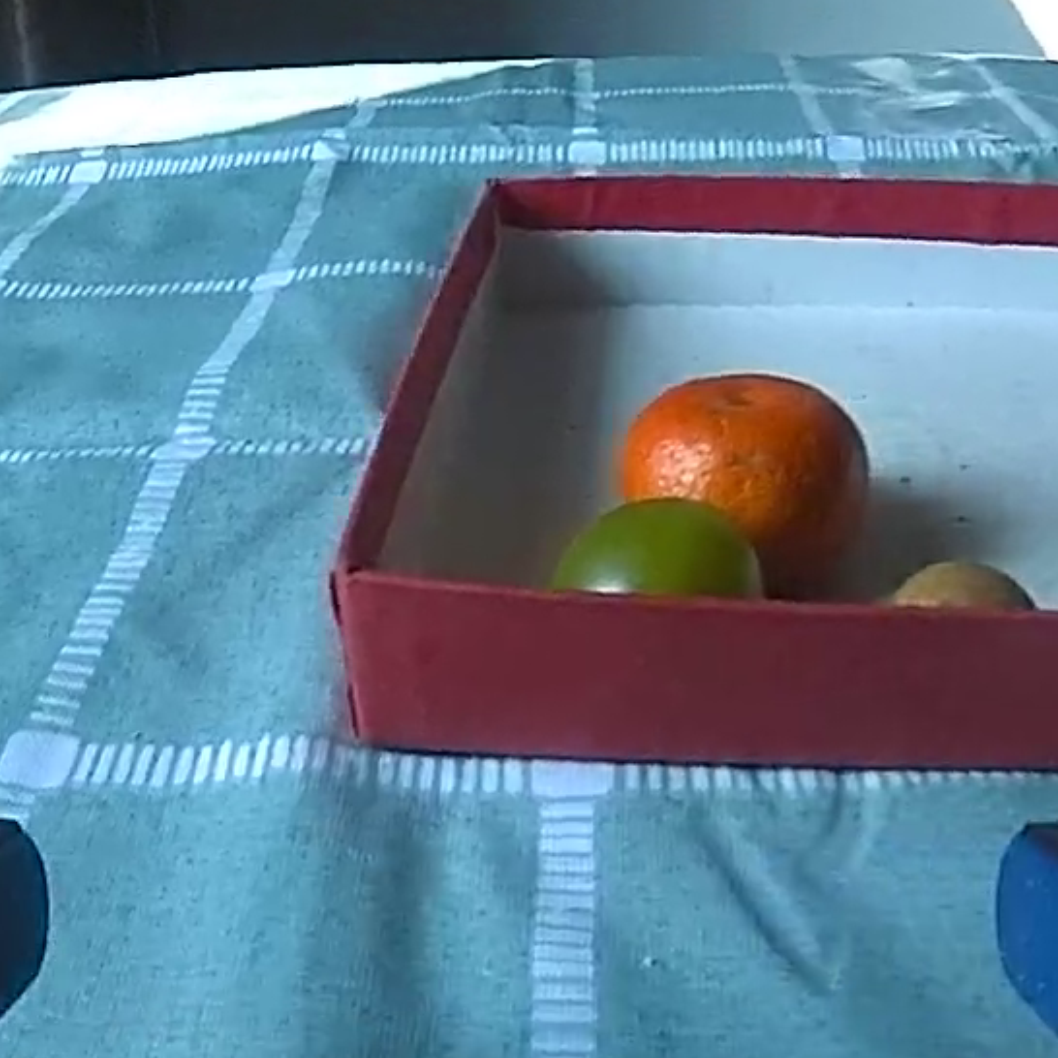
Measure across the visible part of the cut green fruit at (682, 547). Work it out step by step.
True span ≈ 2.9 cm
Edges: (570, 543), (753, 551)
Apparent span = √((753 - 570)² + (551 - 543)²) = 183 px
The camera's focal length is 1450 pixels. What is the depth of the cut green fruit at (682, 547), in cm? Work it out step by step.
Depth = focal length · true span / apparent span = 1450 · 2.9 / 183 = 23.0 cm
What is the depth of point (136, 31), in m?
1.29
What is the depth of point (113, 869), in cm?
20.8
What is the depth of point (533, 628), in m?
0.21
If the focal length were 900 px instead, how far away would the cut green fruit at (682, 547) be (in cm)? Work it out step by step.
Depth = focal length · true span / apparent span = 900 · 2.9 / 183 = 14.3 cm
